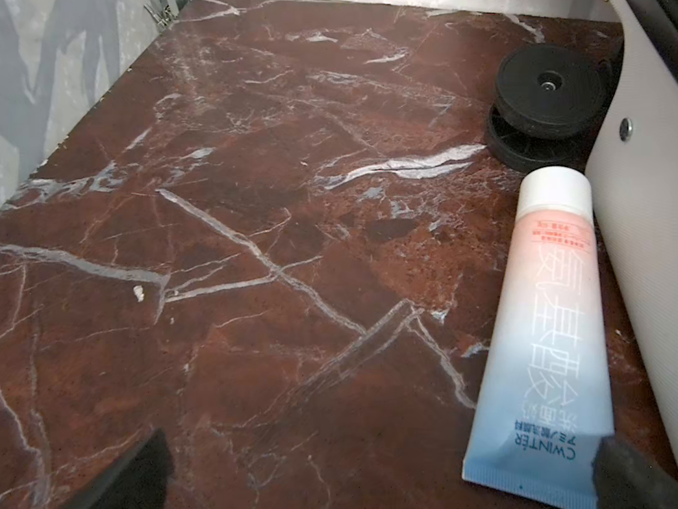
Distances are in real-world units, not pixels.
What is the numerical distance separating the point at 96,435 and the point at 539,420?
16.5 centimetres

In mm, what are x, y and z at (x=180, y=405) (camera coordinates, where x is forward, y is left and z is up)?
(185, 61, -54)

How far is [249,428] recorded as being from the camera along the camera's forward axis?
178 millimetres

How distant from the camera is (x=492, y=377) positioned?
0.168m

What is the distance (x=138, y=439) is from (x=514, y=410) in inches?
5.55

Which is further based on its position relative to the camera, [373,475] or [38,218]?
[38,218]

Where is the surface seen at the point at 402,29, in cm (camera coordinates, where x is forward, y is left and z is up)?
(34.0, -5.4, 17.2)

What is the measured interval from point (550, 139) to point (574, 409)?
0.416 ft

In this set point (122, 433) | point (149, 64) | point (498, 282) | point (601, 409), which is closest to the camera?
point (601, 409)

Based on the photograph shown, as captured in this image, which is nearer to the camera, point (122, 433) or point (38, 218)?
point (122, 433)

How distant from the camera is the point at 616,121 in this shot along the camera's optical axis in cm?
18.1

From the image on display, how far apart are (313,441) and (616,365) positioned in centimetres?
12.7

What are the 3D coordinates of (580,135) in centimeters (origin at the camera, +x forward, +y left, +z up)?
(21.2, -12.6, 5.8)

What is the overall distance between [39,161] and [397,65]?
275 mm

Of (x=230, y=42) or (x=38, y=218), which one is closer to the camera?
(x=38, y=218)

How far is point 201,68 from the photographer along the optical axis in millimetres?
322

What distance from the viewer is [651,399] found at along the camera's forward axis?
168mm

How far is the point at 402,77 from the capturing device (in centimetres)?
30.3

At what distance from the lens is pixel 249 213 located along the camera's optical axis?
0.787 ft

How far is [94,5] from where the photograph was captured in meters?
0.369

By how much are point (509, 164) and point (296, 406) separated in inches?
6.61

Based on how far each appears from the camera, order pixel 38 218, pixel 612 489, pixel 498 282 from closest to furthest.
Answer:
pixel 612 489 → pixel 498 282 → pixel 38 218

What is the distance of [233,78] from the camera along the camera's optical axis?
31.3 cm
